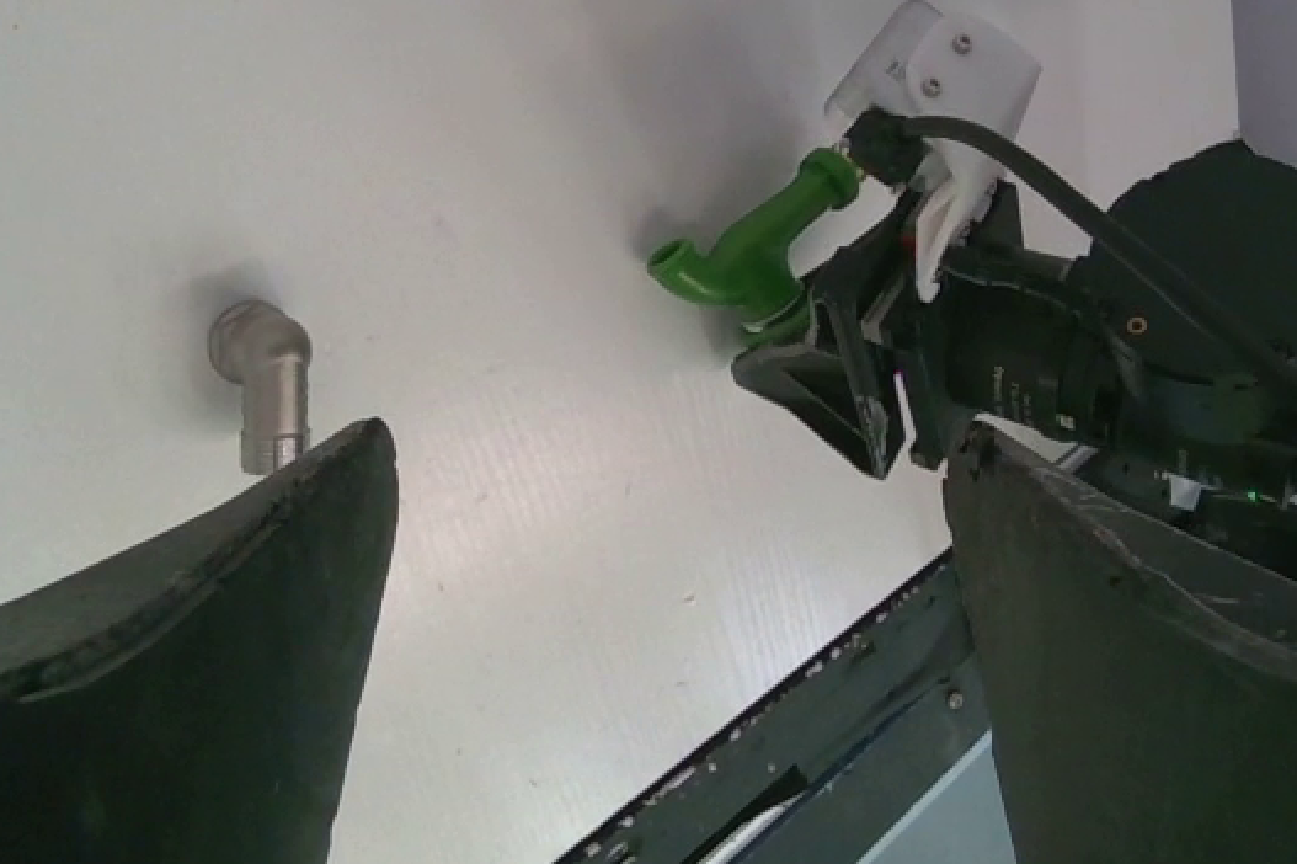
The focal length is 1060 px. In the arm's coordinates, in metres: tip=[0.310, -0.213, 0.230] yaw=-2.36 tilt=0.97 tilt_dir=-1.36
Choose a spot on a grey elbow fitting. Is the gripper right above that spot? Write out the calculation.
Grey elbow fitting: pixel (259, 348)
Where the gripper would land: (240, 314)
Offset right in the picture ≈ 0.001 m
Offset up in the picture ≈ -0.008 m
Picture right, in the arm's axes = (cos(yaw), sin(yaw)) = (cos(-2.36), sin(-2.36)) = (-0.710, -0.704)
Picture up, in the arm's axes = (-sin(yaw), cos(yaw)) = (0.704, -0.710)
Move = offset right × picture right + offset up × picture up = 0.001 × (-0.710, -0.704) + (-0.008) × (0.704, -0.710) = (-0.006, 0.005) m
Goal = tip + move = (0.310, -0.213) + (-0.006, 0.005) = (0.304, -0.208) m
Length of the move = √((-0.006)² + 0.005²) = 0.008 m
Lined up (within 0.02 m)? 0.008 < 0.02, so yes
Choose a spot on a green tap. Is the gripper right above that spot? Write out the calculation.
Green tap: pixel (739, 274)
Where the gripper would land: (240, 314)
Offset right in the picture ≈ 0.185 m
Offset up in the picture ≈ 0.003 m
Picture right, in the arm's axes = (cos(yaw), sin(yaw)) = (cos(-2.36), sin(-2.36)) = (-0.710, -0.704)
Picture up, in the arm's axes = (-sin(yaw), cos(yaw)) = (0.704, -0.710)
Move = offset right × picture right + offset up × picture up = 0.185 × (-0.710, -0.704) + 0.003 × (0.704, -0.710) = (-0.129, -0.132) m
Goal = tip + move = (0.310, -0.213) + (-0.129, -0.132) = (0.181, -0.345) m
Length of the move = √((-0.129)² + (-0.132)²) = 0.185 m
Lined up (within 0.02 m)? 0.185 ≥ 0.02, so no
